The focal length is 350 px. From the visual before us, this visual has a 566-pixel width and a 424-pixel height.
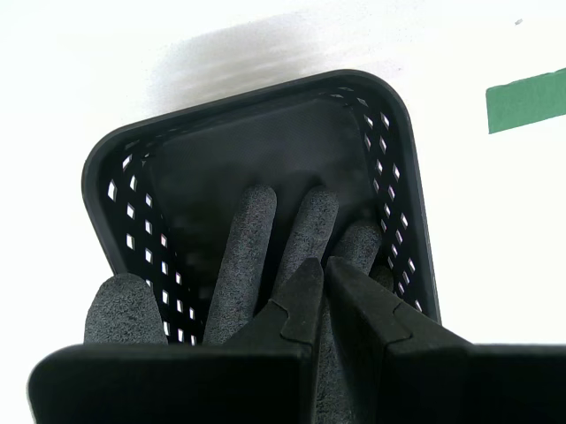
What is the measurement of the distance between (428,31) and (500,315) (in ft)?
0.600

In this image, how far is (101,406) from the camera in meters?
0.035

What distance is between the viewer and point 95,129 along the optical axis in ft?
0.629

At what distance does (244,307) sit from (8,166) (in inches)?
6.37

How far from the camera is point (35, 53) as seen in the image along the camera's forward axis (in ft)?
0.606

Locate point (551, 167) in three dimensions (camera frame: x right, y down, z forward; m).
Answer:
(0.157, -0.027, 0.202)

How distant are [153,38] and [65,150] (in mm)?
80

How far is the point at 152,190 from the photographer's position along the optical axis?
0.620ft

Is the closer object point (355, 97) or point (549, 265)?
point (355, 97)

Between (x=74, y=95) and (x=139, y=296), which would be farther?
(x=74, y=95)

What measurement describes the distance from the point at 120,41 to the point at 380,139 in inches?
5.74

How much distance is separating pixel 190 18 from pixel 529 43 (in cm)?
17.9

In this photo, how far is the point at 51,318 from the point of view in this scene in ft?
0.709

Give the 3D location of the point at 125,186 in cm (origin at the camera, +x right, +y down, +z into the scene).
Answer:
(-7.4, -1.2, 16.0)

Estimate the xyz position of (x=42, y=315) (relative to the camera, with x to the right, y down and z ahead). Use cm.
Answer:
(-15.3, 6.5, 21.6)

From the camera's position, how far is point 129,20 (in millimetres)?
181

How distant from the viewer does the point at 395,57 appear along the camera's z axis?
0.184m

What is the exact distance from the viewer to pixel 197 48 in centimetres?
18.3

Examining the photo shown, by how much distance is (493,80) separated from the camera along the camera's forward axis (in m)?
0.186

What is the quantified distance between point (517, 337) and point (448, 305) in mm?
56
